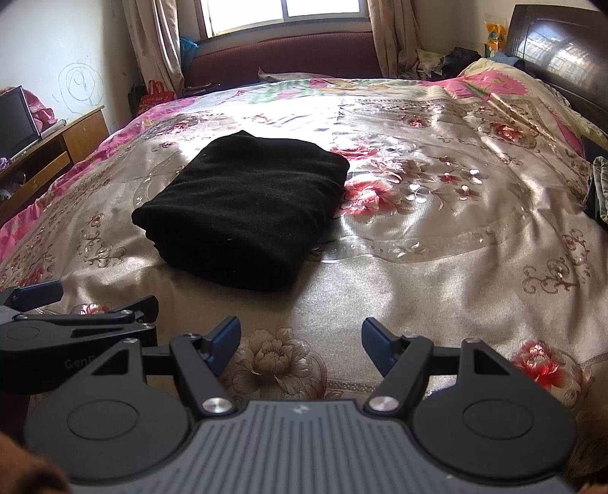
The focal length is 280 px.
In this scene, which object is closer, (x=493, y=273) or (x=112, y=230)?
(x=493, y=273)

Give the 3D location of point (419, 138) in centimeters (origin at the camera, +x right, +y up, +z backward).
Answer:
(26.0, 25.1, -53.7)

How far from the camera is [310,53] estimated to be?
1798mm

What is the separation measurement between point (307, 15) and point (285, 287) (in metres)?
2.53

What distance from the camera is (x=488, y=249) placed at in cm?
26.6

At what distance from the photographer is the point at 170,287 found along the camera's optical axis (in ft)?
0.85

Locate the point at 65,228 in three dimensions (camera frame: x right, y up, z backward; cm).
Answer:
(-46.6, 5.1, -41.9)

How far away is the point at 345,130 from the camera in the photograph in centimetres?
57.4

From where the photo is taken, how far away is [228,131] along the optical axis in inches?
26.25

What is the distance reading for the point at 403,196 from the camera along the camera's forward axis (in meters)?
0.36

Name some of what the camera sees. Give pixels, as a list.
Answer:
- dark headboard [562, 49]

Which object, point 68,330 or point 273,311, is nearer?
point 68,330

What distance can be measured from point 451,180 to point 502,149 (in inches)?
11.59

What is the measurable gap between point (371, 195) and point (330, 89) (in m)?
0.83

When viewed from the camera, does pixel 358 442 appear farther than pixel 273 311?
No

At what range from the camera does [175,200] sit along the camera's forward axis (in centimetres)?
29.0

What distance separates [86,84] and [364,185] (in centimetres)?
242.1

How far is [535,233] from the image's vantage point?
0.892ft
